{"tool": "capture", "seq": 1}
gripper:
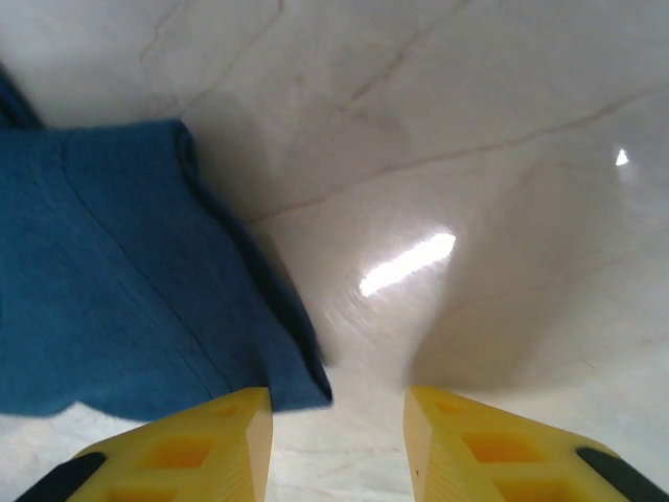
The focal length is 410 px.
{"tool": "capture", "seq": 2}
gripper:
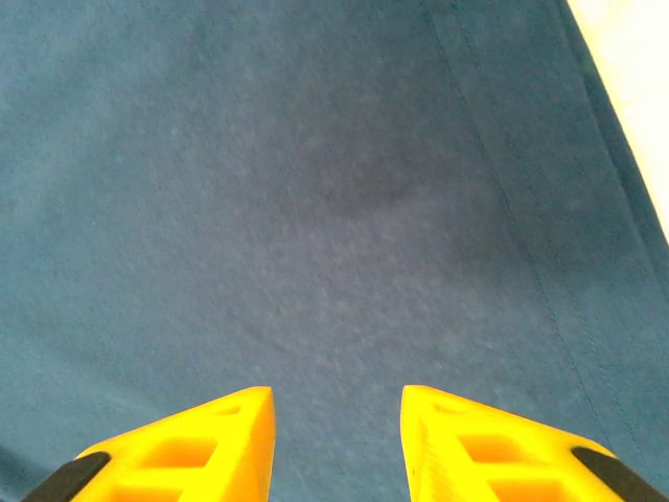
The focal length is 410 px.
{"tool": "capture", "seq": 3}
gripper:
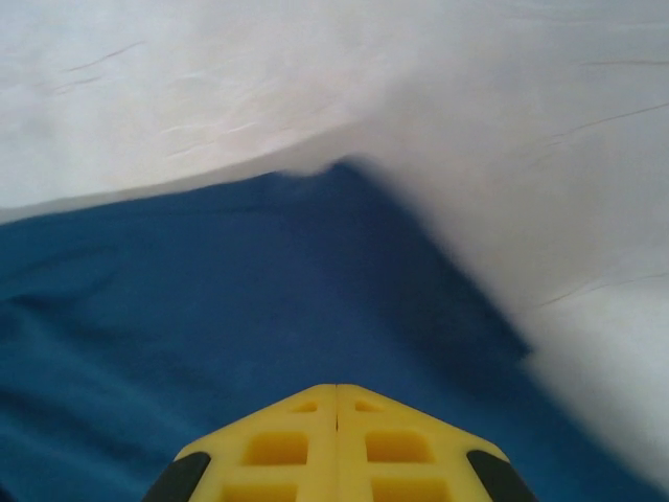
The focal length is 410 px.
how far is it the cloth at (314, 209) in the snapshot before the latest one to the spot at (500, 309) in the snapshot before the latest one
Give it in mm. approx. 63 mm
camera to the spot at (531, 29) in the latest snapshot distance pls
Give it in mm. approx. 102 mm
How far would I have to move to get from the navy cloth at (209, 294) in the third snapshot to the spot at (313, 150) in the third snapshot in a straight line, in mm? approx. 70 mm
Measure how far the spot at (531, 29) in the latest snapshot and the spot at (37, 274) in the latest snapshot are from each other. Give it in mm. approx. 233 mm
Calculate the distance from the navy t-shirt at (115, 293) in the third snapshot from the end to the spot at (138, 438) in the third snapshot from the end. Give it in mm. approx. 32 mm
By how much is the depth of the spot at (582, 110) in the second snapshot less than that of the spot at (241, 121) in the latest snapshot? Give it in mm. 46 mm
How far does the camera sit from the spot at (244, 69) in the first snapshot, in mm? approx. 60 mm
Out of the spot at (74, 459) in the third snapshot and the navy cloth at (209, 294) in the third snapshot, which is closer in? the navy cloth at (209, 294) in the third snapshot
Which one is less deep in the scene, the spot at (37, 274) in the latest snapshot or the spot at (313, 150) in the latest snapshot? the spot at (313, 150) in the latest snapshot
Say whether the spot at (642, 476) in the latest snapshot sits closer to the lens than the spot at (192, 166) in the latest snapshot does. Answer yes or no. yes
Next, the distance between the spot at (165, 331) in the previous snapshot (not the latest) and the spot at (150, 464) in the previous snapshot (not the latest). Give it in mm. approx. 119 mm
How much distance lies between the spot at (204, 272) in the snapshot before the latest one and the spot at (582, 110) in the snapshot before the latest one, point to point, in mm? approx. 131 mm
